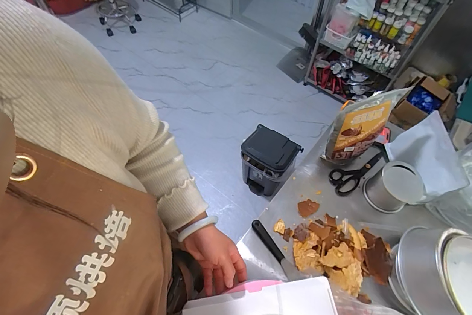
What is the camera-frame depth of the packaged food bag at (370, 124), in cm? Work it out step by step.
Edge pixels: (324, 158), (412, 87)
True size across the view ≈ 29.6 cm
Apparent size = sqrt((412 - 324)^2 + (158 - 87)^2) = 113 px
Focal length ≈ 250 px
Depth = focal length * true size / apparent size = 250 * 29.6 / 113 = 65.5 cm
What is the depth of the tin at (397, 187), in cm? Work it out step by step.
Edge pixels: (372, 207), (415, 171)
True size across the view ≈ 14.7 cm
Apparent size = sqrt((415 - 372)^2 + (207 - 171)^2) = 56 px
Depth = focal length * true size / apparent size = 250 * 14.7 / 56 = 65.6 cm
